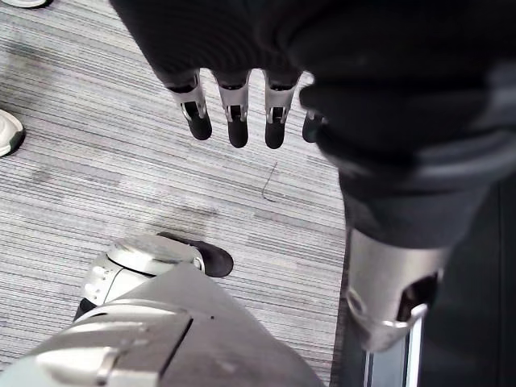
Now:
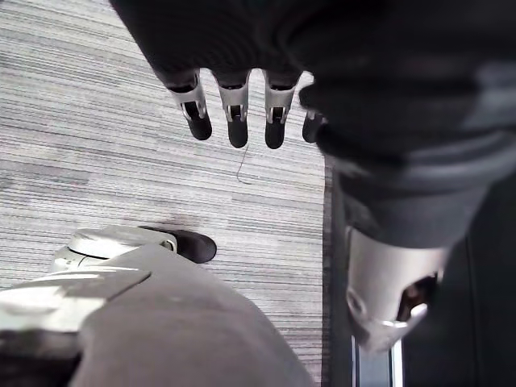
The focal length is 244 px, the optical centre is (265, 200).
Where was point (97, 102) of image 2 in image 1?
[136, 107]
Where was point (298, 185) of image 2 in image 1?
[323, 208]
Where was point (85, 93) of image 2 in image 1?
[127, 97]
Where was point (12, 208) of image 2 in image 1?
[46, 201]
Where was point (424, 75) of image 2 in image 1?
on the gripper
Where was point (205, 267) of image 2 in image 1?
[220, 281]
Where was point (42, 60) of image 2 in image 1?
[90, 62]
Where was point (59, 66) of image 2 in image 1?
[105, 69]
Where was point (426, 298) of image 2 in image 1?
on the gripper
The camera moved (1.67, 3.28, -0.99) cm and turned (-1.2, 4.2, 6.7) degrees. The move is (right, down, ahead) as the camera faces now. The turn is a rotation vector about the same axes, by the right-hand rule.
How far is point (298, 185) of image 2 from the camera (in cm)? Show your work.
Match in image 1: (323, 208)
Lens distortion: small
With the camera's turn undone = (323, 208) rotated by (1.2, -4.2, -6.7) degrees = (305, 197)
Disparity in y = 197 - 185 = 12 px
Pixels from centre = 197 - 200 = -3 px
Depth = (focal length × move down - pixels from centre × move ahead) / disparity = (244 × 3.28 - (-3) × (-0.99)) / 12 = (800.32 - 2.97) / 12 = 797.35 / 12 = 66.4 cm
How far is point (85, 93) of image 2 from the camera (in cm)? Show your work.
Match in image 1: (127, 97)
Lens distortion: small
With the camera's turn undone = (127, 97) rotated by (1.2, -4.2, -6.7) degrees = (89, 105)
Disparity in y = 105 - 93 = 12 px
Pixels from centre = 105 - 200 = -95 px
Depth = (focal length × move down - pixels from centre × move ahead) / disparity = (244 × 3.28 - (-95) × (-0.99)) / 12 = (800.32 - 94.05) / 12 = 706.27 / 12 = 58.9 cm
